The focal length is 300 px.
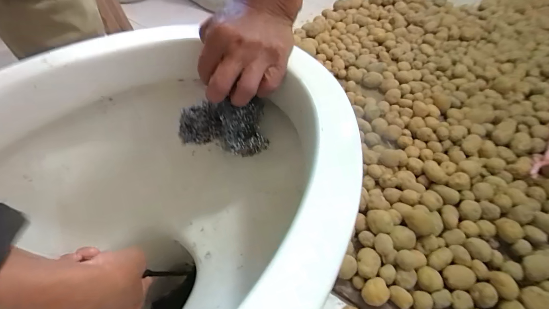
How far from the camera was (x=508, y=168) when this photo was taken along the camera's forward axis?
65.4 centimetres

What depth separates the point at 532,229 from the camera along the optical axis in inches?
22.31

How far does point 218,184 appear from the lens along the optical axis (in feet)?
1.16

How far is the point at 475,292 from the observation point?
1.582ft

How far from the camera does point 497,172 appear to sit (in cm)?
67.3

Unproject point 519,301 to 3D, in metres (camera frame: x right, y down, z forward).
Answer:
(0.392, 0.235, 0.482)

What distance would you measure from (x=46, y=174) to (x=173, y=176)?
0.432 ft

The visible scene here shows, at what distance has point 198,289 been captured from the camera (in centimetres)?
30.4

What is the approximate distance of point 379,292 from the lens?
48.5 centimetres

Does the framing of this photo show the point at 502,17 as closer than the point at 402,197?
No

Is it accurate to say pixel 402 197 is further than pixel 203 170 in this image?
Yes

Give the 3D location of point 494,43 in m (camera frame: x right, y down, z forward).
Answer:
(0.771, -0.389, 1.058)

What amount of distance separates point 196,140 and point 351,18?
98.9 cm

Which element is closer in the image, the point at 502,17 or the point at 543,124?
the point at 543,124

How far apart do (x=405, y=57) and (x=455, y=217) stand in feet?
1.91

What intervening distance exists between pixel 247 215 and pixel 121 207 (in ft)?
0.50

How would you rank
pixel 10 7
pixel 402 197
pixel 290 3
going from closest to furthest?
pixel 290 3
pixel 10 7
pixel 402 197

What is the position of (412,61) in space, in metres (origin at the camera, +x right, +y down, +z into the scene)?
(0.433, -0.292, 0.951)

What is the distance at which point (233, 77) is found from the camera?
0.878 ft

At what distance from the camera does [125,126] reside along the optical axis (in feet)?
1.21

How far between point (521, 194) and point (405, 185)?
0.23 metres

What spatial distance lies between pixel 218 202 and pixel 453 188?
0.52 m

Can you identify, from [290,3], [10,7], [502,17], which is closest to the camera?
[290,3]
